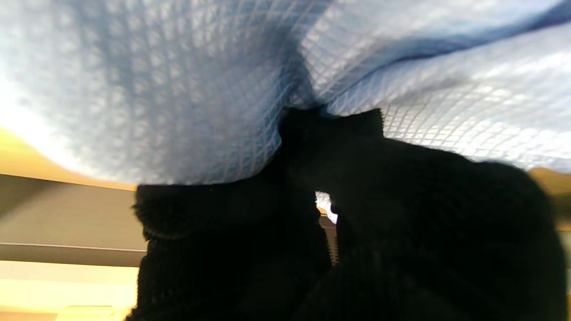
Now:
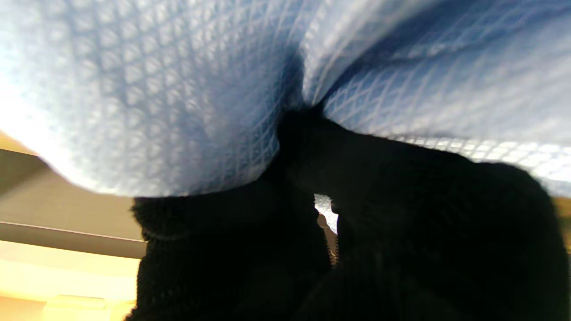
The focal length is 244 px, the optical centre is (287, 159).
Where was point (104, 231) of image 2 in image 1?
[105, 244]
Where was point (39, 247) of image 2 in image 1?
[44, 264]
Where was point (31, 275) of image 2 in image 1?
[38, 291]
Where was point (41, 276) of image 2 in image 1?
[49, 291]
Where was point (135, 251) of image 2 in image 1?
[137, 260]
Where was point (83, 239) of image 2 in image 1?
[85, 253]
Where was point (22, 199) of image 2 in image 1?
[22, 220]
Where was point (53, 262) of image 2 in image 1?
[58, 277]
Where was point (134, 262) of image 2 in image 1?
[136, 270]
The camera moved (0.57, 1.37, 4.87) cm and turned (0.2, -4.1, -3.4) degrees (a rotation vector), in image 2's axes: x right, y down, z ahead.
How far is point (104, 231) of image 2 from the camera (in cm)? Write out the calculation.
In image 1: (105, 244)
Lens distortion: small
With the camera's turn undone = (105, 244) rotated by (-0.2, 4.1, 3.4) degrees = (126, 231)
Parallax in x = 126 − 104 = 22 px
Pixels from centre = 126 − 287 = -161 px
Depth = (focal length × move right − pixels from centre × move ahead) ÷ parallax = (244 × 0.57 − (-161) × 4.87) ÷ 22 = (139.08 − (-784.07)) ÷ 22 = 923.15 ÷ 22 = 42.0 cm
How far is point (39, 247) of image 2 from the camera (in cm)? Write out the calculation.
In image 1: (44, 264)
Lens distortion: too large to triangulate
Depth by eye ≈ 38.4 cm
